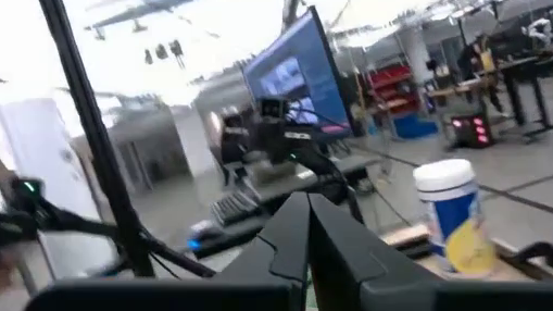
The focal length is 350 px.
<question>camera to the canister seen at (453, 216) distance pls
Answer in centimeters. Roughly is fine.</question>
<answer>Roughly 65cm</answer>
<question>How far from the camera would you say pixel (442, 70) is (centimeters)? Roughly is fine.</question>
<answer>Roughly 489cm</answer>
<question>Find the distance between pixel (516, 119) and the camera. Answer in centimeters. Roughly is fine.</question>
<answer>Roughly 440cm</answer>
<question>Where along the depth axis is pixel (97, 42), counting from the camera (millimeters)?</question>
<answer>Roughly 4546mm</answer>
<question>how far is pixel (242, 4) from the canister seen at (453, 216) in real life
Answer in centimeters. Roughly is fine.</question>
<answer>Roughly 441cm</answer>
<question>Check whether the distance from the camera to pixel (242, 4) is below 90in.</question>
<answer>No</answer>
